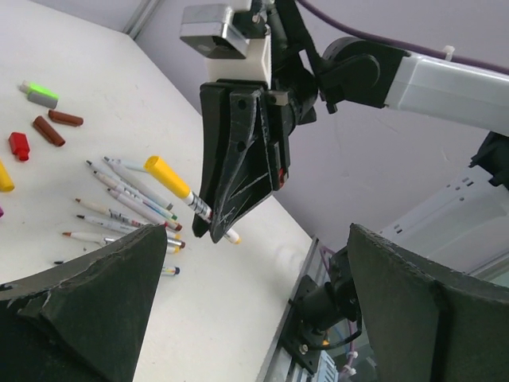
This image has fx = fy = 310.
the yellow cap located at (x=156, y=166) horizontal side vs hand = left
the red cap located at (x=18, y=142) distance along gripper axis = 164 mm
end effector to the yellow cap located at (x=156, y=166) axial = 51 mm
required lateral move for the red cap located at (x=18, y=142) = left
